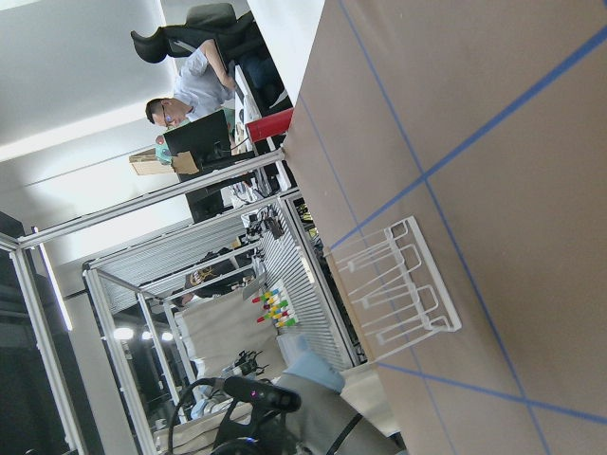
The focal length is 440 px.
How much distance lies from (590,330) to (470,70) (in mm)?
355

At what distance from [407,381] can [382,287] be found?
31.4 centimetres

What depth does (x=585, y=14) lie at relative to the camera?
0.40m

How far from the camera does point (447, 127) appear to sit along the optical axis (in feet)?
2.13

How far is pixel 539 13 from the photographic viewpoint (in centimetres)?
44.0

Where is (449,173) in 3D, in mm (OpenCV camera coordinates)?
(229, -82, 689)

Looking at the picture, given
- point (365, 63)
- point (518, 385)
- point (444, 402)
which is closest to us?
point (518, 385)

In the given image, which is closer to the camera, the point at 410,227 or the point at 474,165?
the point at 474,165

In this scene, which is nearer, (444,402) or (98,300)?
(444,402)

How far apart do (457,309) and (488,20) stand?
0.51m

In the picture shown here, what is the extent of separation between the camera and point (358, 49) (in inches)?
31.81

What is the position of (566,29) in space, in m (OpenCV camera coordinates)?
(0.253, -0.189, 0.419)

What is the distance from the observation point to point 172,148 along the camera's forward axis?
88.28 inches

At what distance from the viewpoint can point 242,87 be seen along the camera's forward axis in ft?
7.52

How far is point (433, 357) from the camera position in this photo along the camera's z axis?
3.288 feet

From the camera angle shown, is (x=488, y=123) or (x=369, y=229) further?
(x=369, y=229)

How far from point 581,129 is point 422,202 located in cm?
36.3

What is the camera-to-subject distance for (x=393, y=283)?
3.460 feet

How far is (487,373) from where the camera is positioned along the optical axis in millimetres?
805

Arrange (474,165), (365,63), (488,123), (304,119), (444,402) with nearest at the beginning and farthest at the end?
(488,123), (474,165), (365,63), (444,402), (304,119)

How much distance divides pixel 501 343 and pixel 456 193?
0.26m

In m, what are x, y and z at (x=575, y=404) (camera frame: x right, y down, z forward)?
(0.378, 0.249, 0.606)

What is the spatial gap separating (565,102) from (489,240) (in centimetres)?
25.1
